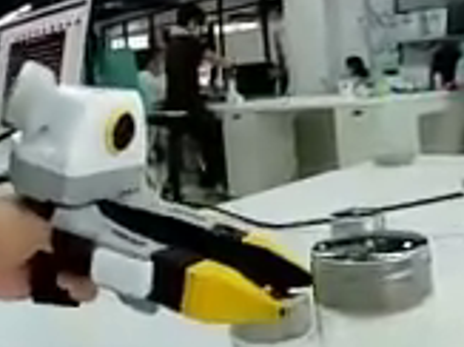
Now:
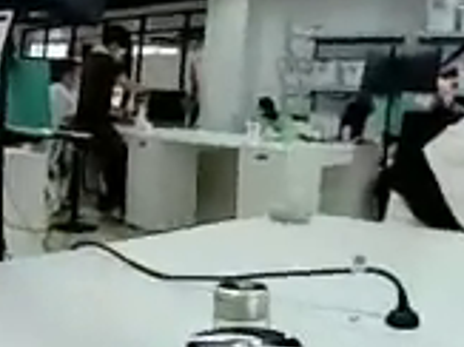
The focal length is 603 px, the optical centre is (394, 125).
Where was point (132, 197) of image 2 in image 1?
[233, 171]
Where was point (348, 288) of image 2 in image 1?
[461, 212]
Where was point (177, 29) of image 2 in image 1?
[255, 3]
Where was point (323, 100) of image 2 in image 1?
[410, 52]
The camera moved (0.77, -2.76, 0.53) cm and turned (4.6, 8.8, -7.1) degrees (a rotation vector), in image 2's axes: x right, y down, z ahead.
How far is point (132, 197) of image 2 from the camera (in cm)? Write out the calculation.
Match in image 1: (233, 171)
Lens distortion: too large to triangulate
Depth by eye ≈ 394.4 cm
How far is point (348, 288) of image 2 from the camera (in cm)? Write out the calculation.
Match in image 1: (461, 212)
Lens distortion: too large to triangulate
Depth by eye ≈ 76.7 cm
